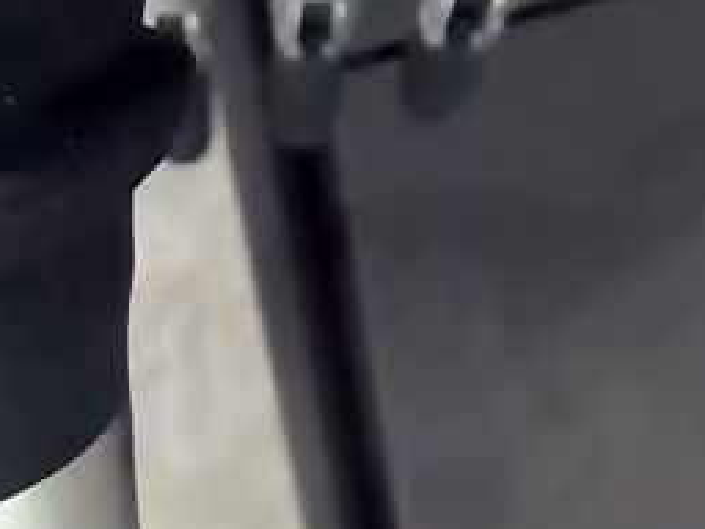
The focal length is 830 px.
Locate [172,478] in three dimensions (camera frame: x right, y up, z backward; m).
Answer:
(-0.058, -0.069, -0.262)

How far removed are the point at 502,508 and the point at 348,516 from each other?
8.7 cm

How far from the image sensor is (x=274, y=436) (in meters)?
0.285

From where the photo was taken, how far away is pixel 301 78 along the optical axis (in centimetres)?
17.2

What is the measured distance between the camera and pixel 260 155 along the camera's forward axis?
0.269 meters

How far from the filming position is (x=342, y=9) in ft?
0.503

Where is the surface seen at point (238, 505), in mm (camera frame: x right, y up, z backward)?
(-39, -82, -279)

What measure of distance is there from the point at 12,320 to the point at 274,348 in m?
0.223

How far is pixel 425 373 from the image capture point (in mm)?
329

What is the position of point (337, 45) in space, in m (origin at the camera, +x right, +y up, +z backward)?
(-0.003, 0.043, -0.165)

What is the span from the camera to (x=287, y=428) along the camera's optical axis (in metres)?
0.289

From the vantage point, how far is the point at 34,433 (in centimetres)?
6.4

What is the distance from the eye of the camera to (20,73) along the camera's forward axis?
52 mm

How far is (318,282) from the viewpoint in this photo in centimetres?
29.0
